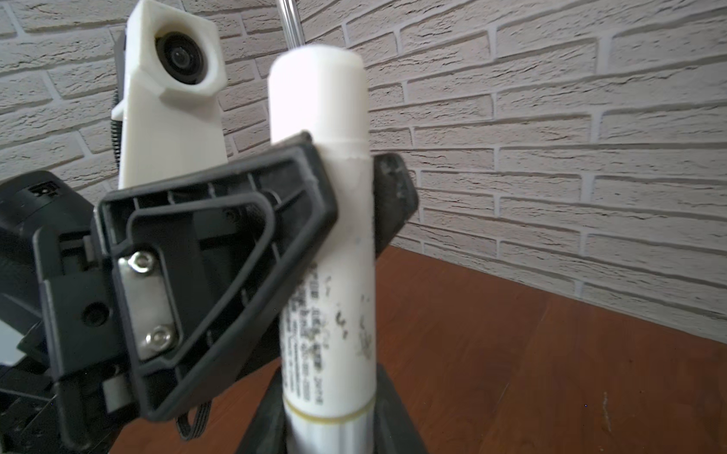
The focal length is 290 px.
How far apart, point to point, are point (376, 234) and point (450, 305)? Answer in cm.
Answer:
Roughly 57.1 centimeters
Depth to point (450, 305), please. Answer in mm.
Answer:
Roughly 606 millimeters
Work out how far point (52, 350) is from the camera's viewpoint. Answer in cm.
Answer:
Roughly 7.2 centimeters
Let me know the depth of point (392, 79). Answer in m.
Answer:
Roughly 0.636 meters
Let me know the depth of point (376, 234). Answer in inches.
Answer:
Roughly 3.0 inches
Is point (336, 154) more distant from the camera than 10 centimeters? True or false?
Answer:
False
